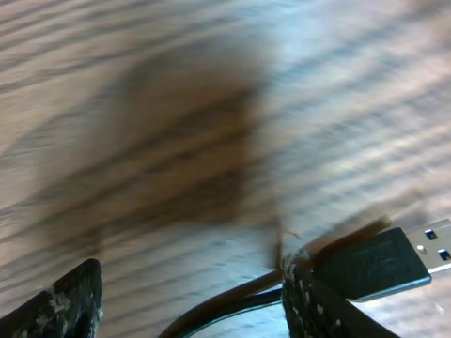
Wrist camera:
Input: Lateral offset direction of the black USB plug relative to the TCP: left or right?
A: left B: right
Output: B
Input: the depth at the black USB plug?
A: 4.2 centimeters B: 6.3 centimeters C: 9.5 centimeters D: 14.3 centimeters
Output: C
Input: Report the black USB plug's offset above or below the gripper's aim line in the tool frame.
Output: Up: 0.4 centimeters
